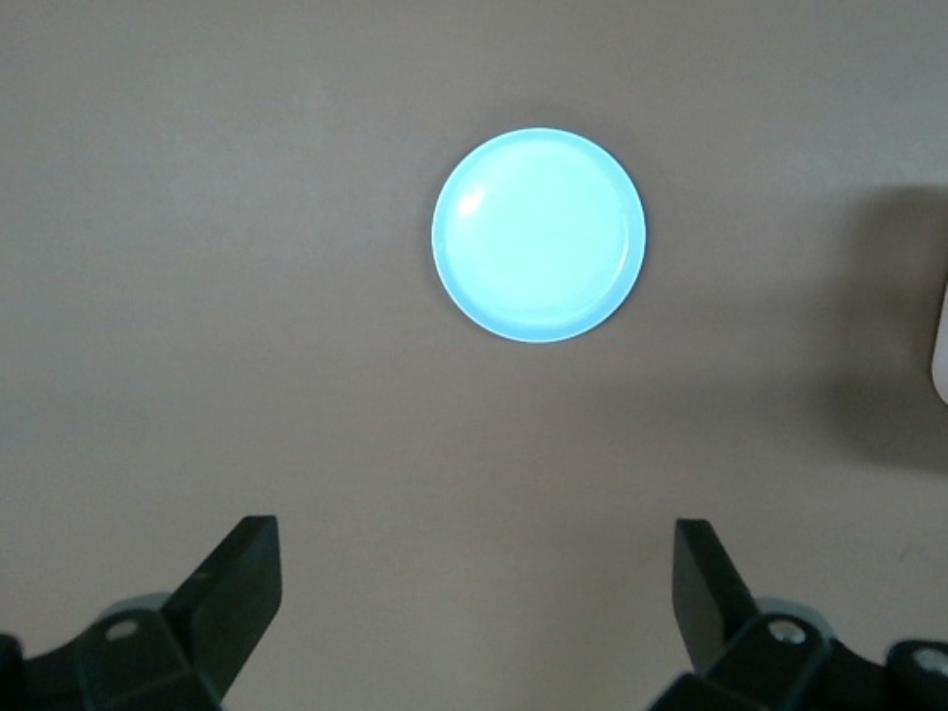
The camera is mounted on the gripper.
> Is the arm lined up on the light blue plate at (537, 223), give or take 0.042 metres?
no
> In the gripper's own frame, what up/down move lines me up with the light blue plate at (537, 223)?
0.10 metres up
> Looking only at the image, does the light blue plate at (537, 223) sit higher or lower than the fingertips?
higher
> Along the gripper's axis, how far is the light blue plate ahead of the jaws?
approx. 0.44 metres
